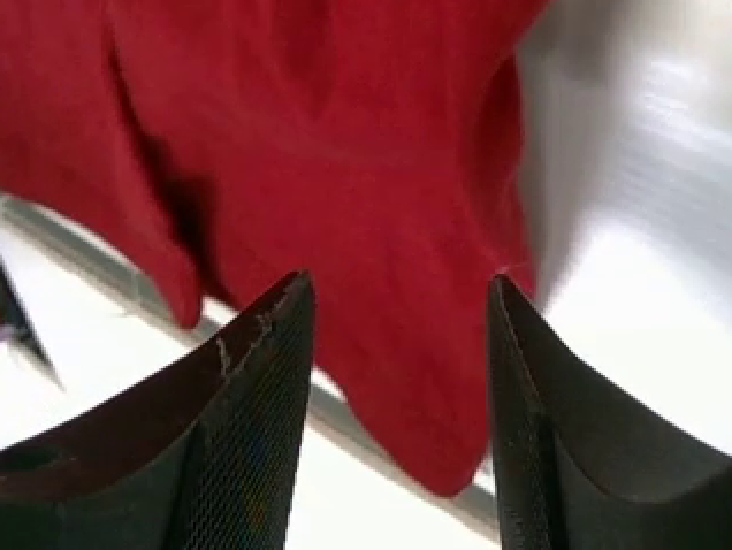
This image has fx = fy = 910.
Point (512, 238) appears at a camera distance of 194 millimetres.
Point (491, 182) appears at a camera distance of 181 millimetres.
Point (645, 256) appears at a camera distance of 183 millimetres.
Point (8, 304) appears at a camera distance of 469 millimetres.
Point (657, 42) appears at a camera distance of 151 millimetres.
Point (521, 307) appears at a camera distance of 126 millimetres.
